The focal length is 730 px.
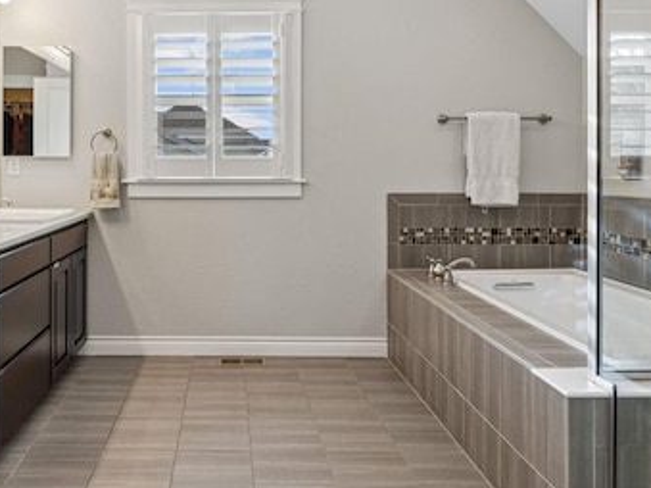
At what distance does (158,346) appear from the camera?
4.16 m

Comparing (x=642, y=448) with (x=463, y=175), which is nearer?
(x=642, y=448)

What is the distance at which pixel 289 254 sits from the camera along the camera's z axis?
420 cm

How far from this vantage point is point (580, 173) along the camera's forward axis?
4370 mm

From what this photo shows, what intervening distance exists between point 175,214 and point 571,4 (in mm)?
2357

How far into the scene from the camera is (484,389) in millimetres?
2783

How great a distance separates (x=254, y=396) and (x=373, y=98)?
5.80ft

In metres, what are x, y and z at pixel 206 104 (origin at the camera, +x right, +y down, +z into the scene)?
(-0.66, -0.77, 3.99)

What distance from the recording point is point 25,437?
9.55ft

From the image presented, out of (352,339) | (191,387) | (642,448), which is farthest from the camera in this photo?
(352,339)

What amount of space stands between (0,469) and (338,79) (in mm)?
2629

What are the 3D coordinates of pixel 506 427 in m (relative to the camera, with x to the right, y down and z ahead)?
(0.58, 0.59, 2.59)

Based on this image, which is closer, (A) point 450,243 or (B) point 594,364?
(B) point 594,364

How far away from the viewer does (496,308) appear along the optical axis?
332cm

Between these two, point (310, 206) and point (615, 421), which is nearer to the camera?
point (615, 421)

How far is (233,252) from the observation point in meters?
4.16

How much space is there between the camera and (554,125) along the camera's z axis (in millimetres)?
4304

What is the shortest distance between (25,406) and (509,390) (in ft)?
6.04

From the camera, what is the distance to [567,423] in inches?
84.2

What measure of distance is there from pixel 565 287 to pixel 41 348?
2.69m

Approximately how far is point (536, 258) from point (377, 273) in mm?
886

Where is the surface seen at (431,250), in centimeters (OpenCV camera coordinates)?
(58, 3, 427)

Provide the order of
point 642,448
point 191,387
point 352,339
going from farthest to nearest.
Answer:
1. point 352,339
2. point 191,387
3. point 642,448
